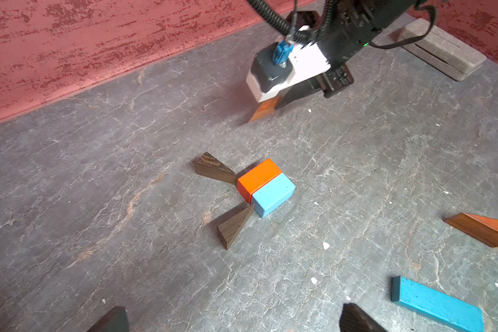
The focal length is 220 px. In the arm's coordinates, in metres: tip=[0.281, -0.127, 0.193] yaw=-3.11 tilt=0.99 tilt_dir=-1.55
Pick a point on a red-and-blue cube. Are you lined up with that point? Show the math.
Red-and-blue cube: at (265, 186)
Where the gripper would land if lowered vertically: (233, 321)
Gap right in the picture ≈ 0.044 m
Gap up in the picture ≈ 0.153 m
Picture right, in the arm's axes = (cos(yaw), sin(yaw)) = (cos(-3.11), sin(-3.11)) = (-1.000, -0.032)
Picture up, in the arm's axes = (-sin(yaw), cos(yaw)) = (0.032, -1.000)
Move = gap right · picture right + gap up · picture up = 0.044 · (-1.000, -0.032) + 0.153 · (0.032, -1.000) = (-0.039, -0.154) m
Goal = tip + move = (0.281, -0.127) + (-0.039, -0.154) = (0.242, -0.281) m
Length of the move = √((-0.039)² + (-0.154)²) = 0.159 m
Lined up (within 0.02 m)? 0.159 ≥ 0.02, so no
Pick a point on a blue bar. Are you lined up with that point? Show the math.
Blue bar: at (436, 306)
Where the gripper would land if lowered vertically: (233, 321)
Gap right in the picture ≈ 0.238 m
Gap up in the picture ≈ 0.013 m
Picture right, in the arm's axes = (cos(yaw), sin(yaw)) = (cos(-3.11), sin(-3.11)) = (-1.000, -0.032)
Picture up, in the arm's axes = (-sin(yaw), cos(yaw)) = (0.032, -1.000)
Move = gap right · picture right + gap up · picture up = 0.238 · (-1.000, -0.032) + 0.013 · (0.032, -1.000) = (-0.238, -0.021) m
Goal = tip + move = (0.281, -0.127) + (-0.238, -0.021) = (0.043, -0.148) m
Length of the move = √((-0.238)² + (-0.021)²) = 0.239 m
Lined up (within 0.02 m)? 0.239 ≥ 0.02, so no
